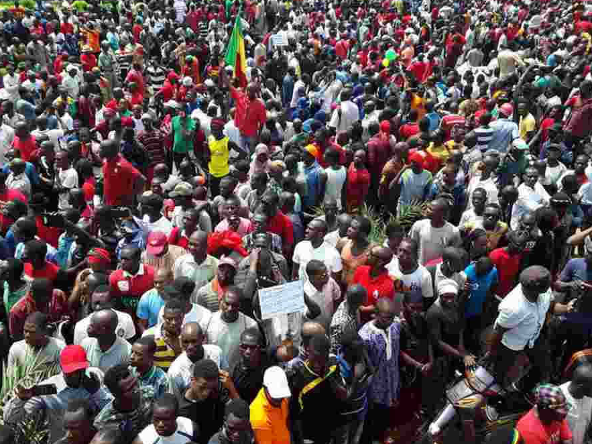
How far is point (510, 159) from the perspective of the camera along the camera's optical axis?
7296 mm

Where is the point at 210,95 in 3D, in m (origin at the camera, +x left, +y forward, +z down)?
(1.55, 9.99, -2.30)

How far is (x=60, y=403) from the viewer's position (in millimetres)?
3573

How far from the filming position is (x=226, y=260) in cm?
459

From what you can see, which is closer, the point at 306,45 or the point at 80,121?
the point at 80,121

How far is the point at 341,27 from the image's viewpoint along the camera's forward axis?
51.8ft

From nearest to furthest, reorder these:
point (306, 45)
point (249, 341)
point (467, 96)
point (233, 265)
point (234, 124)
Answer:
point (249, 341) → point (233, 265) → point (234, 124) → point (467, 96) → point (306, 45)

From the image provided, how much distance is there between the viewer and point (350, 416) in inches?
163

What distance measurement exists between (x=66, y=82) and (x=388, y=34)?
8990 mm

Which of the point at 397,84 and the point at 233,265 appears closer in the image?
the point at 233,265

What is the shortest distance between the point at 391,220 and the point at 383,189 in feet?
2.90

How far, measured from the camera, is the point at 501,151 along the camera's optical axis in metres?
7.83

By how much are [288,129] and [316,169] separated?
86.4 inches

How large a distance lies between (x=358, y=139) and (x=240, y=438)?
5.32 metres

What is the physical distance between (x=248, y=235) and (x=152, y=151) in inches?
126

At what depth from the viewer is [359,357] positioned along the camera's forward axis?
4072mm

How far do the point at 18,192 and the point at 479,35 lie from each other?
13559 millimetres

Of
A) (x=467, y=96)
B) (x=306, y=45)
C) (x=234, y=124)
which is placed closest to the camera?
(x=234, y=124)

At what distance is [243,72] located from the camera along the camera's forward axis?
10.2 metres

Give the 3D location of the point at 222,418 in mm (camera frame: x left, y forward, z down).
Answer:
(507, 3835, 1360)

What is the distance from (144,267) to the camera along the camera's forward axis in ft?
16.3

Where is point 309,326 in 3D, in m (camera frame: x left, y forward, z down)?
(-0.10, 3.95, 0.75)

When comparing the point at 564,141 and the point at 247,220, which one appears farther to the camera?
the point at 564,141
